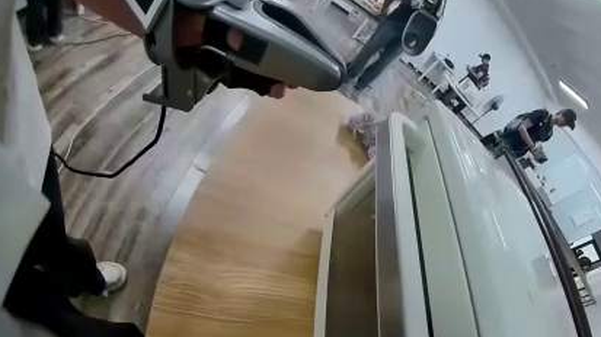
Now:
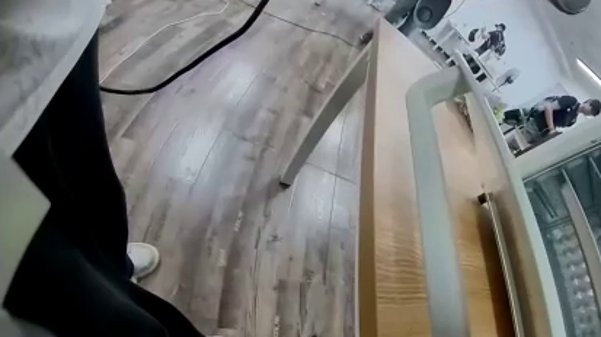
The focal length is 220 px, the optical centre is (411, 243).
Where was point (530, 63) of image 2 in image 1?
[515, 89]
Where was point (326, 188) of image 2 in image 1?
hidden
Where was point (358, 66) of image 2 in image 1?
hidden
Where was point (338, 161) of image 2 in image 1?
hidden
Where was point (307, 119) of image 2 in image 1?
hidden
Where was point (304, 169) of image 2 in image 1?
hidden
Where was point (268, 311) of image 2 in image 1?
hidden
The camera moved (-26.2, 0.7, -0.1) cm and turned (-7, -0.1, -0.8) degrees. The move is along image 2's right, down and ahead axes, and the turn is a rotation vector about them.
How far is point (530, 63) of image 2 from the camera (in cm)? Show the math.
In image 1: (515, 89)
Lens distortion: too large to triangulate
Depth ~ 417.9 cm
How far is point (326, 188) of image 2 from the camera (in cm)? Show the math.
In image 1: hidden, so can't triangulate
Depth ~ 105.2 cm
